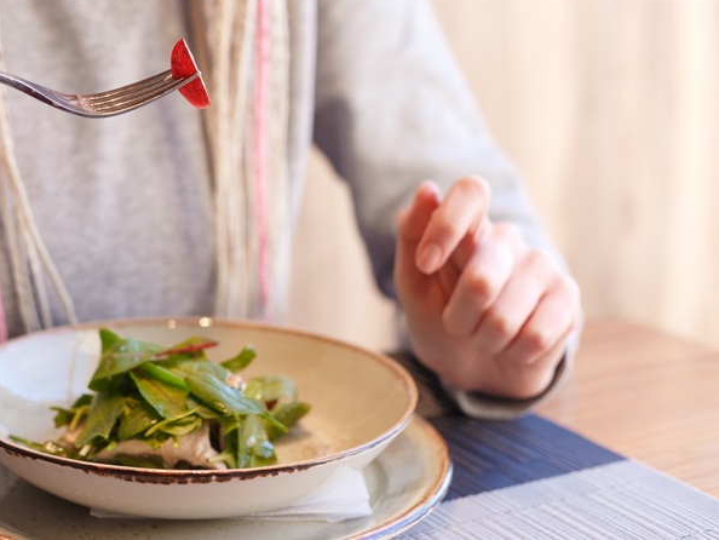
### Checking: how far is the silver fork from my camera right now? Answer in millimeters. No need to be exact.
Roughly 634 mm.

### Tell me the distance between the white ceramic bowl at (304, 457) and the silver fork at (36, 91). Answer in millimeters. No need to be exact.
Roughly 200 mm.

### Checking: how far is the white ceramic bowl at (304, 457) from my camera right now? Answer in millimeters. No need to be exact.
Roughly 689 mm.

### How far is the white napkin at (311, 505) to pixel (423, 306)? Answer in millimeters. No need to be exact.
Roughly 178 mm.

